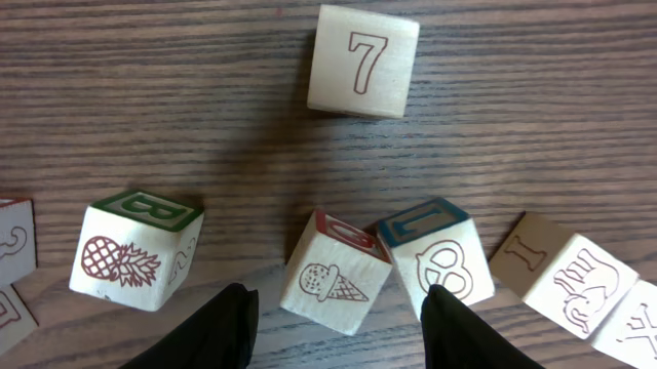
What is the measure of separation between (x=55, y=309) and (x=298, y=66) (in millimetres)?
149

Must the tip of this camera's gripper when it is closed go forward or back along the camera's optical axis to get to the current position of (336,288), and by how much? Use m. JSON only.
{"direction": "forward", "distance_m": 0.019}

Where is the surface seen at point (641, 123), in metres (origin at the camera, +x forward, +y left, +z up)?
(0.137, -0.129, 0.026)

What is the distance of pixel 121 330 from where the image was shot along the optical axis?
148 mm

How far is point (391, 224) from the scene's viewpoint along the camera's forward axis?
5.22 inches

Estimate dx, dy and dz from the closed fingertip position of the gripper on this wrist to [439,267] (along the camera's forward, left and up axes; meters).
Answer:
(0.018, -0.038, 0.006)

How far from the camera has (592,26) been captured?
0.425 feet

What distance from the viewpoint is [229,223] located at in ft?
0.458

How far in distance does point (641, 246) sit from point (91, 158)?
238 mm

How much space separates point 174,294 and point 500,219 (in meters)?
0.146

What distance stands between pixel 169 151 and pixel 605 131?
17.9 centimetres

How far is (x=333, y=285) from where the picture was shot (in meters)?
0.114

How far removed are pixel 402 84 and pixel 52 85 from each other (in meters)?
0.132

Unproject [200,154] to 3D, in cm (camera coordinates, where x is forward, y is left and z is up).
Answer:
(13.4, 5.2, 1.2)

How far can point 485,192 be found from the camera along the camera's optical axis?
141 millimetres

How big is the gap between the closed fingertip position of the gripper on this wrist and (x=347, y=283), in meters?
0.021

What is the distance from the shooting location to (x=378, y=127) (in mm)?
134

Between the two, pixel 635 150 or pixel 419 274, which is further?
pixel 635 150

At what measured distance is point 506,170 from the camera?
0.139 meters

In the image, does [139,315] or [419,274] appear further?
[139,315]

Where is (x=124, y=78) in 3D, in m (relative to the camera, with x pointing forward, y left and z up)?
(0.128, 0.079, 0.041)

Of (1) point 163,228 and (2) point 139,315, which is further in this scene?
(2) point 139,315

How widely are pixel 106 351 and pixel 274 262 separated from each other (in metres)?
0.088

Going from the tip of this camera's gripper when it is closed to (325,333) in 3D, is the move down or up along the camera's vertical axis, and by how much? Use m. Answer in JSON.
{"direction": "down", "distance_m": 0.034}

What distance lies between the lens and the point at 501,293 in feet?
0.492
